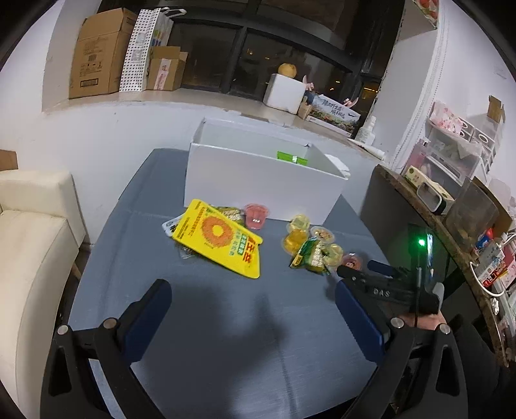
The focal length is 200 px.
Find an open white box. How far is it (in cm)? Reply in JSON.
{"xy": [258, 180], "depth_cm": 31.8}
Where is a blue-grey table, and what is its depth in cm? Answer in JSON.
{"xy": [210, 322], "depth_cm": 20.1}
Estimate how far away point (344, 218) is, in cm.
47.4
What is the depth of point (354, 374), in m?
0.179
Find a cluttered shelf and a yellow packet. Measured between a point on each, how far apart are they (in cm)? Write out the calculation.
Cluttered shelf: pixel (419, 209), depth ≈ 51.5 cm
Yellow packet: pixel (219, 238), depth ≈ 26.5 cm
Difference across the image ≈ 62.9 cm
Depth difference = 51.5 − 26.5 = 25.0 cm
Distance = √(difference across the image² + depth difference²) = √(62.9² + 25.0²) = 67.7 cm
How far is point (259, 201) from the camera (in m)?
0.348
